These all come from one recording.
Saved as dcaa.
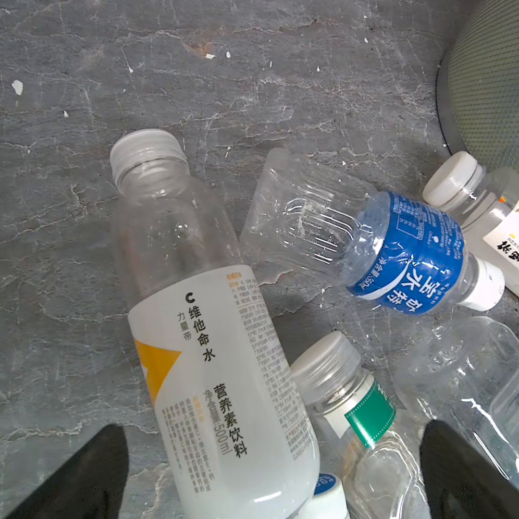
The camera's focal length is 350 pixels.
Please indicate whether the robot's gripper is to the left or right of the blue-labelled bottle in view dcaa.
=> Left.
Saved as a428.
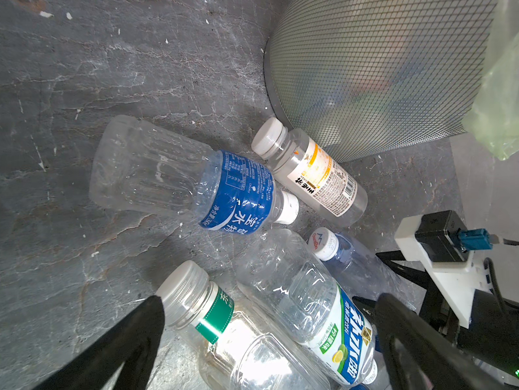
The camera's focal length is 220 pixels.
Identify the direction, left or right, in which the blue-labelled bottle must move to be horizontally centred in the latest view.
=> Right.
